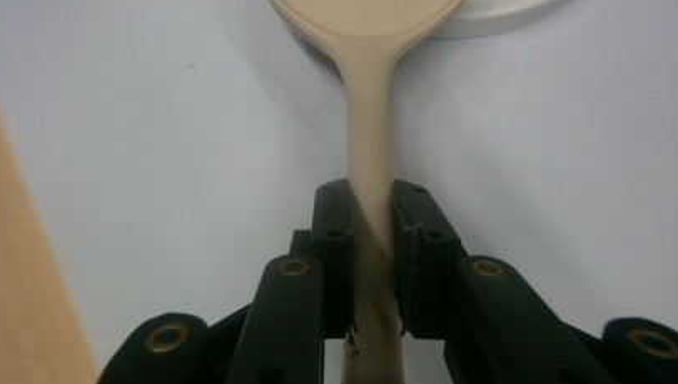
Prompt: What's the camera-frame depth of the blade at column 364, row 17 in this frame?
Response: about 137 millimetres

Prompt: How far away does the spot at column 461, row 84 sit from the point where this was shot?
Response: about 171 millimetres

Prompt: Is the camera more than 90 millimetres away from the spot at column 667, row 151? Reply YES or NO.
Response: YES

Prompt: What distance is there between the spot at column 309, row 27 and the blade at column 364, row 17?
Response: about 21 millimetres

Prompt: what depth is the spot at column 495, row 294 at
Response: about 65 millimetres

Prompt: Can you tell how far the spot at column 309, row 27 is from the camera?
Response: about 134 millimetres

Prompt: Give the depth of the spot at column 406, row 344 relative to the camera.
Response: about 132 millimetres

